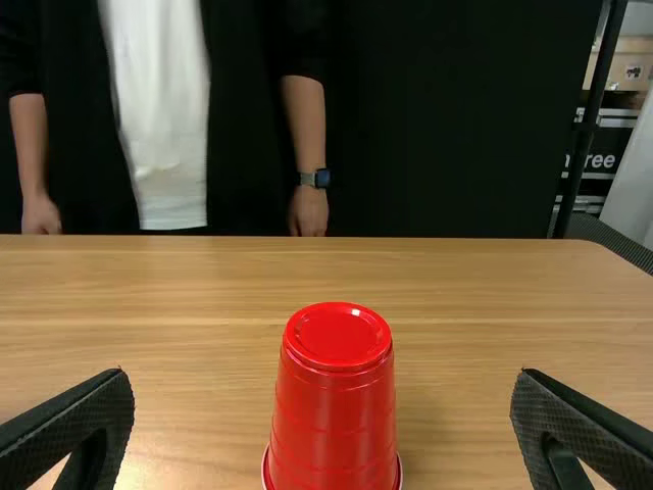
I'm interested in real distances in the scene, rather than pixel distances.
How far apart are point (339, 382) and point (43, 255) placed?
55.3 centimetres

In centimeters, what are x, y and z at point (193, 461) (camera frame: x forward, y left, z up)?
(27.4, 8.8, -15.1)

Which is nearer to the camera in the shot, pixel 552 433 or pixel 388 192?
pixel 552 433

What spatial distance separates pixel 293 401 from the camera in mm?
208

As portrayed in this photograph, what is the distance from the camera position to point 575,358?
376 millimetres

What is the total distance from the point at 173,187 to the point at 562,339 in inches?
23.47

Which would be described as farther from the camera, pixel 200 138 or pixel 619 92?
pixel 619 92

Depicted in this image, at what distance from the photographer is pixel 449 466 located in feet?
0.90

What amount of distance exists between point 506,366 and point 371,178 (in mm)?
625

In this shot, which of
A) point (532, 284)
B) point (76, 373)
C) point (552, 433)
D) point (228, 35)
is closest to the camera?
point (552, 433)

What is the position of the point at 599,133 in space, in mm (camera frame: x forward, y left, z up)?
(1938, -1383, 563)

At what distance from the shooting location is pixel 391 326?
42.1cm

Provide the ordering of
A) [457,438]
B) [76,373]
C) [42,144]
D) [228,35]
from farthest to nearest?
[42,144] → [228,35] → [76,373] → [457,438]

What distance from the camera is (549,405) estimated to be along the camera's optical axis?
3.09 inches

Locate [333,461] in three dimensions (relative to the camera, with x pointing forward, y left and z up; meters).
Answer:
(0.206, -0.007, -0.113)

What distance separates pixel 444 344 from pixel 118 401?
1.162 ft

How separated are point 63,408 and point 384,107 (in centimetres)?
88.1

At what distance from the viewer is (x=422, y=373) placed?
35.7 cm

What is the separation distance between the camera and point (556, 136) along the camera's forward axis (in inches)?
38.84

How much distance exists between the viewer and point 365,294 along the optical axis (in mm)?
479

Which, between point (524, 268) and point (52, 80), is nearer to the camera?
point (524, 268)

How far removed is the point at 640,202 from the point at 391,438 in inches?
85.63

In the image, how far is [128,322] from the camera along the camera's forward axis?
0.42 meters
